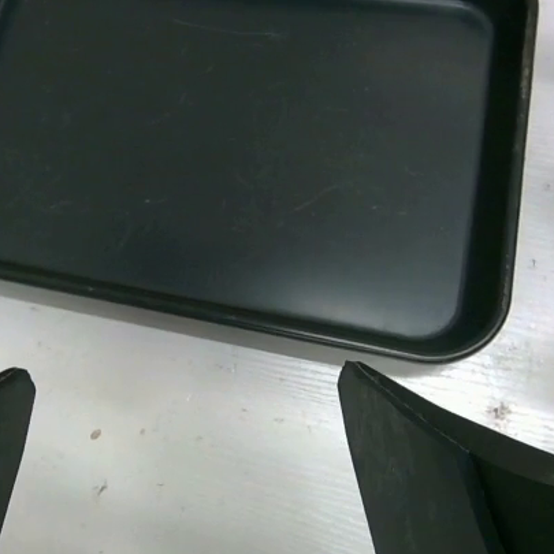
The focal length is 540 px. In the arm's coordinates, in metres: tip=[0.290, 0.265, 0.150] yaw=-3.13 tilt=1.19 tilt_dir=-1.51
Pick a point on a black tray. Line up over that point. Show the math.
Black tray: pixel (264, 153)
Spot straight below the gripper: (225, 425)
Offset right in the image ≈ 0.027 m
Offset up in the image ≈ 0.151 m
Image right, in the arm's axes = (cos(yaw), sin(yaw)) = (cos(-3.13), sin(-3.13)) = (-1.000, -0.012)
Image up, in the arm's axes = (-sin(yaw), cos(yaw)) = (0.012, -1.000)
Move = offset right × image right + offset up × image up = 0.027 × (-1.000, -0.012) + 0.151 × (0.012, -1.000) = (-0.025, -0.151) m
Goal = tip + move = (0.290, 0.265) + (-0.025, -0.151) = (0.265, 0.114) m
Distance to move = √((-0.025)² + (-0.151)²) = 0.153 m
Lined up already (within 0.02 m)? 0.153 ≥ 0.02, so no
